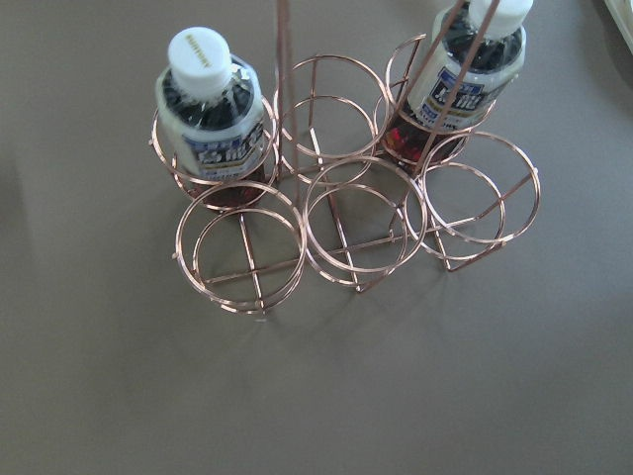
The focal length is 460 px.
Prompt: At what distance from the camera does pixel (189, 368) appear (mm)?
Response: About 392 mm.

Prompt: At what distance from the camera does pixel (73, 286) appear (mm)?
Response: About 404 mm.

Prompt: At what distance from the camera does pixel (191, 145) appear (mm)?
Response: About 268 mm.

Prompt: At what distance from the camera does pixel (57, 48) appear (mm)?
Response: About 465 mm.

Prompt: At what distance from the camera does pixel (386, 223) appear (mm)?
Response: About 438 mm.

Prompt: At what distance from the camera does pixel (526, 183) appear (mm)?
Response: About 457 mm.

